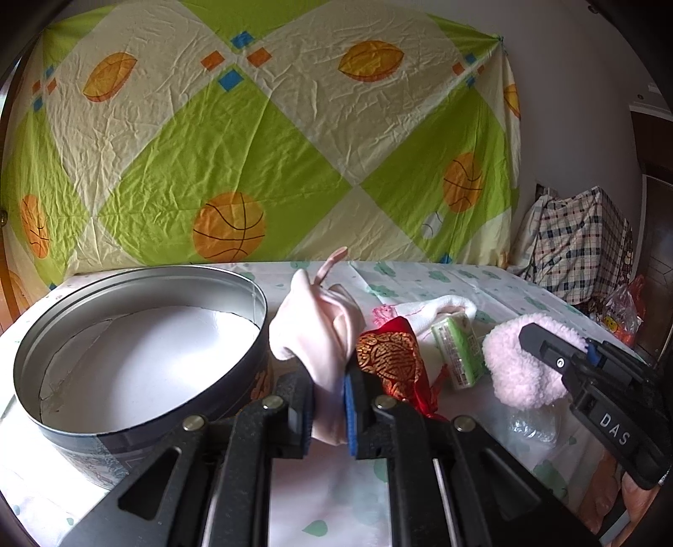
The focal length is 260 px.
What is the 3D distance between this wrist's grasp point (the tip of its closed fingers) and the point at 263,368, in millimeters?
71

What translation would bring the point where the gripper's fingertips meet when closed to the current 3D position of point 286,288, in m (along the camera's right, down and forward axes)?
(-0.070, -0.033, 0.288)

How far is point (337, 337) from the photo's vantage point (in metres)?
0.107

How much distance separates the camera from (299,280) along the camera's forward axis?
13.3cm

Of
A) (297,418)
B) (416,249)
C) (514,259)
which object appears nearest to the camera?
(297,418)

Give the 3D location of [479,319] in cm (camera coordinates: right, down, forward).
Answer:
(23.5, 4.9, 35.0)

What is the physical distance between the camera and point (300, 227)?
50.5 cm

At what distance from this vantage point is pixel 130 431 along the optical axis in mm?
80

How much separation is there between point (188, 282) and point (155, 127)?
32.4 cm

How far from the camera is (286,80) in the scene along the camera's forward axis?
357 millimetres

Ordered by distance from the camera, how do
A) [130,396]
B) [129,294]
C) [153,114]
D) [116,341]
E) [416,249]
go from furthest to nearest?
[416,249] → [153,114] → [129,294] → [116,341] → [130,396]

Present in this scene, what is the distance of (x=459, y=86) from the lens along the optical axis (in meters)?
0.420

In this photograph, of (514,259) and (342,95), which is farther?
(514,259)

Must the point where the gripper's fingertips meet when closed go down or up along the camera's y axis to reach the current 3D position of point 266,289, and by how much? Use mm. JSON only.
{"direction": "up", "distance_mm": 32}

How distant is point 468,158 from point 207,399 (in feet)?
2.259

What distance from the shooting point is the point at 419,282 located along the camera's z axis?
0.479m

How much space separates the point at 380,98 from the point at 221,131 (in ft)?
1.043

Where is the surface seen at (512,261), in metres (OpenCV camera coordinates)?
(0.571, -0.083, 0.648)

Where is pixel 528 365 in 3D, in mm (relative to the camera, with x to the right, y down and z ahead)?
(121, 47, 117)

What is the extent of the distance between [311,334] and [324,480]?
0.355 feet

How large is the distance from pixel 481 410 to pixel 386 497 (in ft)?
0.397

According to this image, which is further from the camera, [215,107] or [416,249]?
[416,249]

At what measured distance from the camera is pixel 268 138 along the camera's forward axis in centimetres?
39.9

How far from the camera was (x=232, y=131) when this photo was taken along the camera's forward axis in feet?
1.231

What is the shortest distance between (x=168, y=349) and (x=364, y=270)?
0.394 metres

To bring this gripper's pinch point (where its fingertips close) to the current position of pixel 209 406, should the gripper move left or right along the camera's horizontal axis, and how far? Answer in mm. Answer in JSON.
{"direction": "left", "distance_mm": 64}

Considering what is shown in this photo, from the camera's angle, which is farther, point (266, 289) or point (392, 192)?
point (392, 192)
